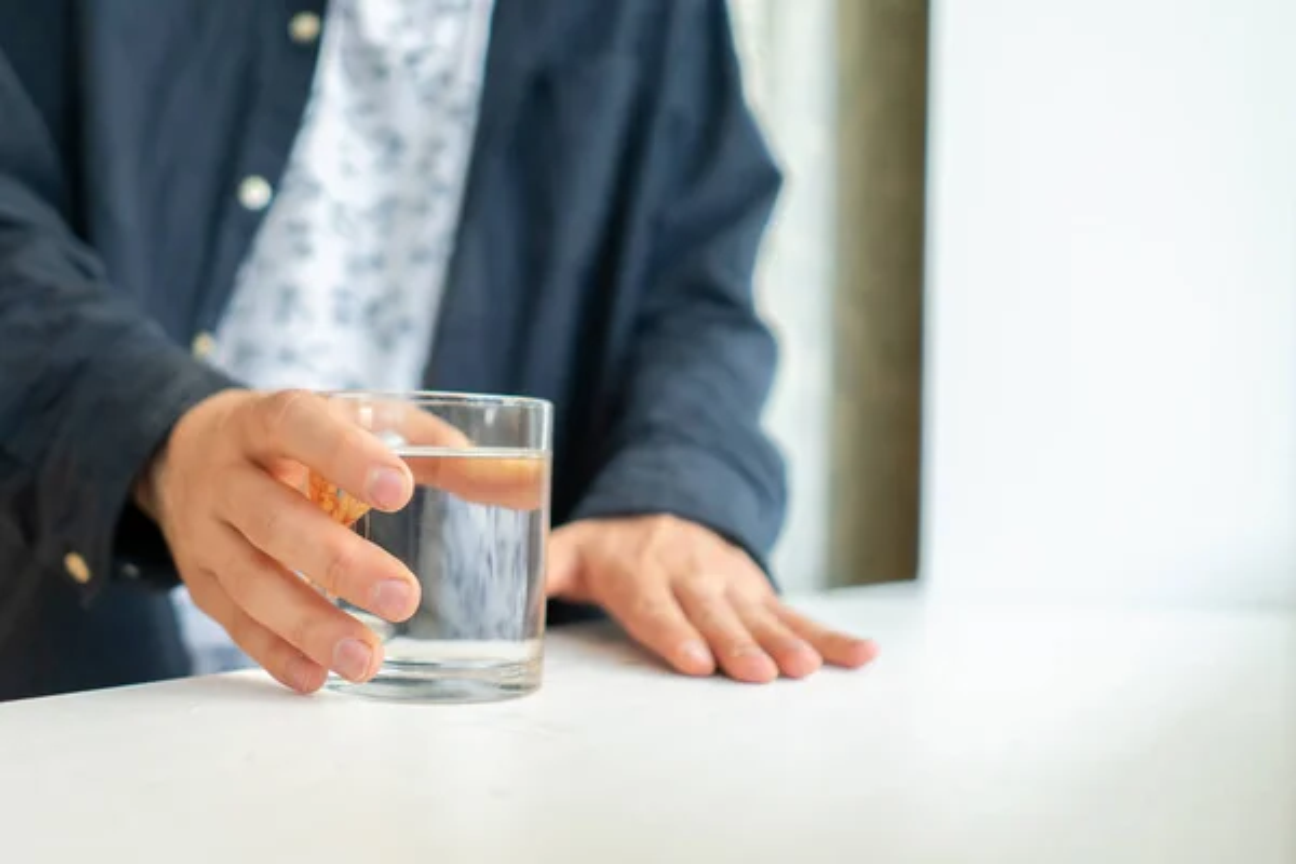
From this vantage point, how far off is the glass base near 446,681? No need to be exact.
59 cm.
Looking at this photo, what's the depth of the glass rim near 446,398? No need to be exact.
59 cm.
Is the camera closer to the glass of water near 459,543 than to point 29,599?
Yep.
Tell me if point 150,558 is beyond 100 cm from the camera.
Nope.
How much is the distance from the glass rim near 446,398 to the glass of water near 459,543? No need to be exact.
5 cm.
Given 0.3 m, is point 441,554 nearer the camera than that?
Nope.
